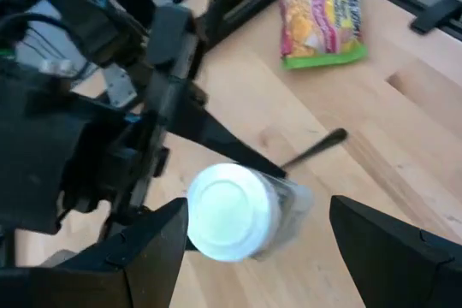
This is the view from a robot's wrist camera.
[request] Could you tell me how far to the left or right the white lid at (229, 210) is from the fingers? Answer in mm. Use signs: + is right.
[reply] -11
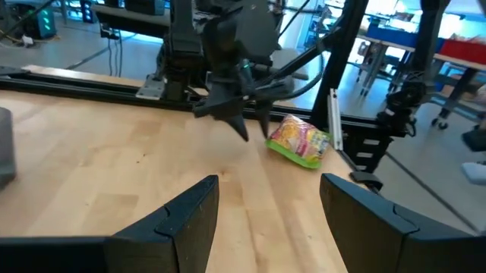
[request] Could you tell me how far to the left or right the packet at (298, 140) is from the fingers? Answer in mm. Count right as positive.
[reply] 90
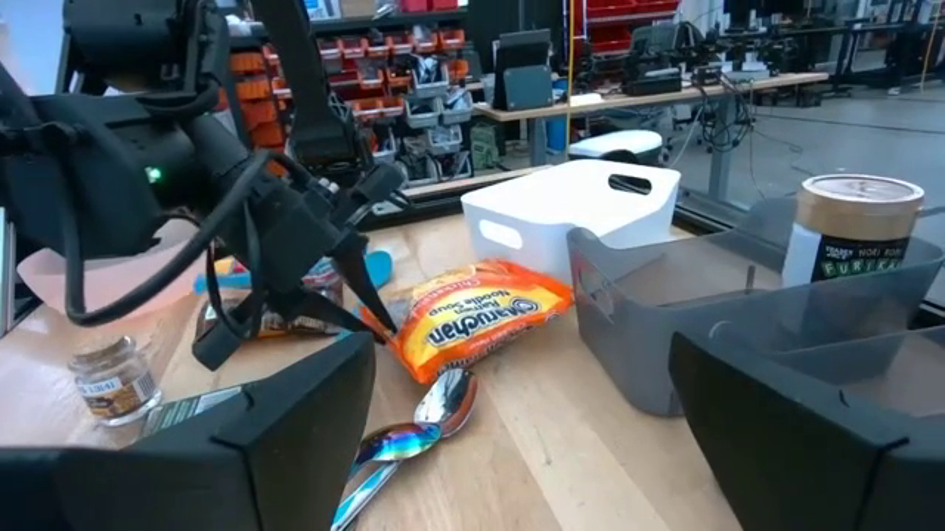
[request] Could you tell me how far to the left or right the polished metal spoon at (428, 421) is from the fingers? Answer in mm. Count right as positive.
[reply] -39
